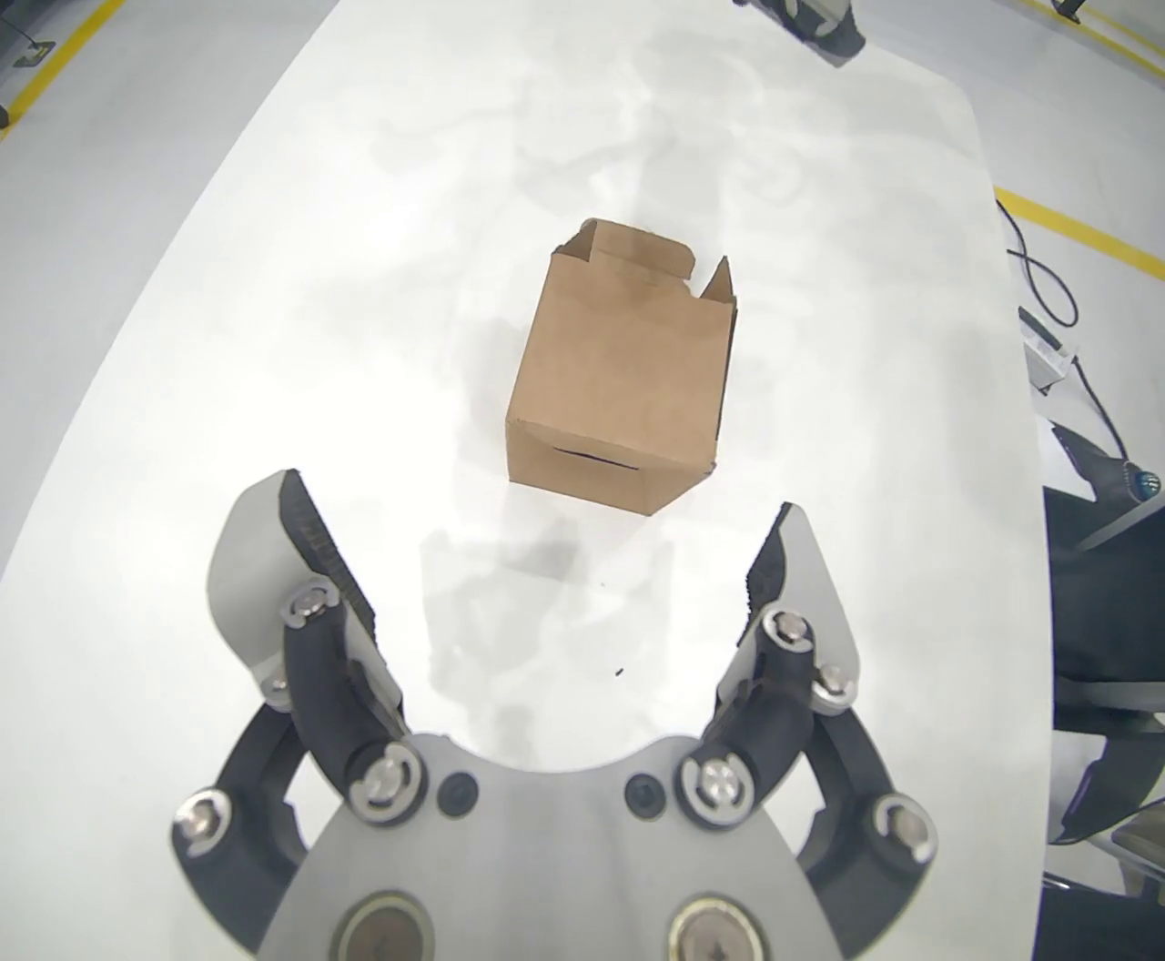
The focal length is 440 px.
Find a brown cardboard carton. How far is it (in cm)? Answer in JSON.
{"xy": [616, 399], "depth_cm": 16.8}
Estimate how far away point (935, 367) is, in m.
0.295
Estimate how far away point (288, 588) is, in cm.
8.3
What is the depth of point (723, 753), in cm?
6.0
